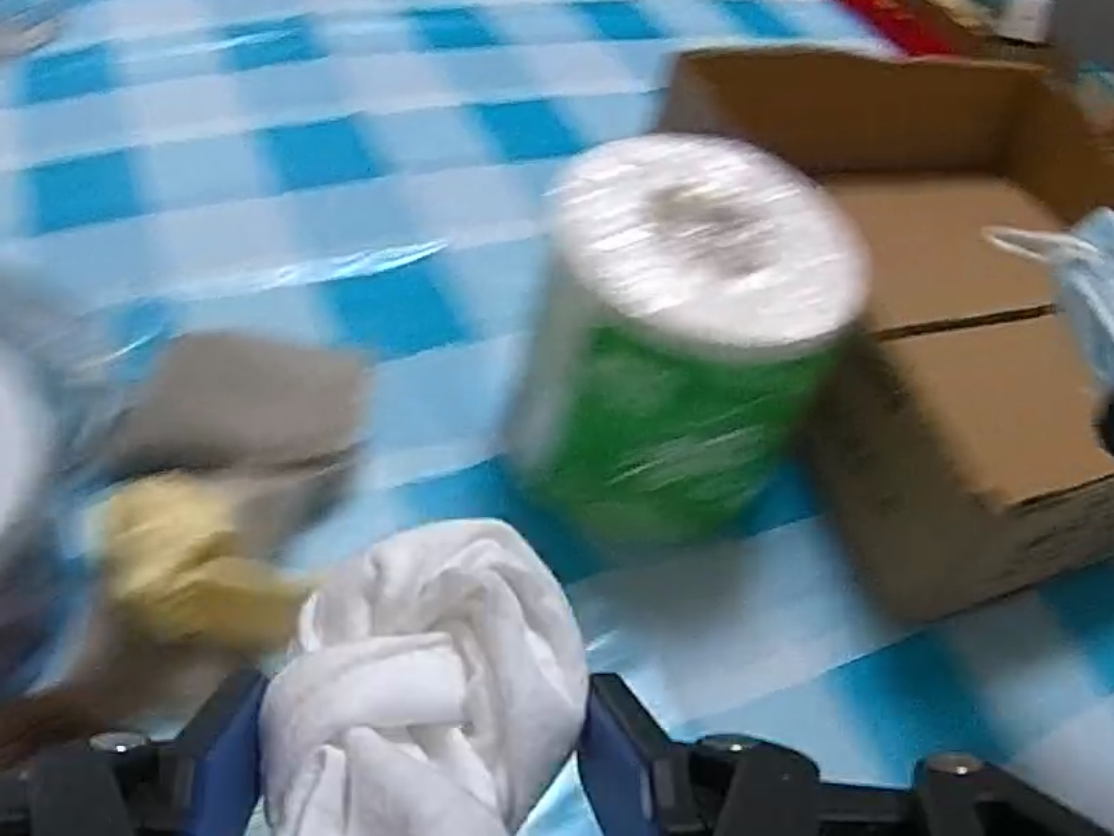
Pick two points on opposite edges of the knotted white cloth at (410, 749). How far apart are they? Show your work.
Physical size ≈ 4.2 cm
Endpoints: (262, 749), (574, 749)
Apparent size = 574 - 262 = 312 px
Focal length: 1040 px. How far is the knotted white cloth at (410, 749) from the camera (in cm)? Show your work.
Distance = focal length × physical size / apparent size = 1040 × 4.2 / 312 = 14.0 cm
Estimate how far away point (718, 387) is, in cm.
28.4
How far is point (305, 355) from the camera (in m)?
0.354
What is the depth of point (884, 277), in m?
0.436
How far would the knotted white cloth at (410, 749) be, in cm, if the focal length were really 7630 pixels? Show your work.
Distance = focal length × physical size / apparent size = 7630 × 4.2 / 312 = 102.7 cm
